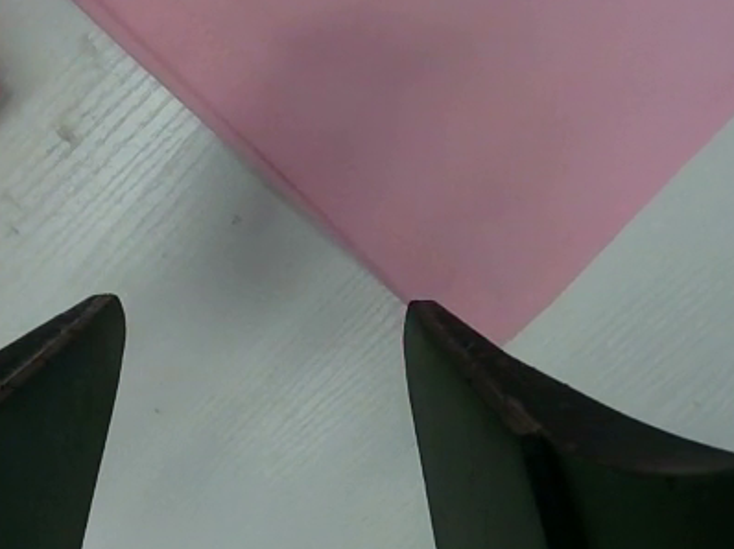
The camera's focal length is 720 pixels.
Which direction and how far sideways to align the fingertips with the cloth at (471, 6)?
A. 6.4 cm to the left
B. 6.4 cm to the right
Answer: B. 6.4 cm to the right
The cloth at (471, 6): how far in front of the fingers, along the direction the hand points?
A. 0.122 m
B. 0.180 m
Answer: A. 0.122 m
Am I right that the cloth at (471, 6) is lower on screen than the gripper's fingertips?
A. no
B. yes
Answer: A. no
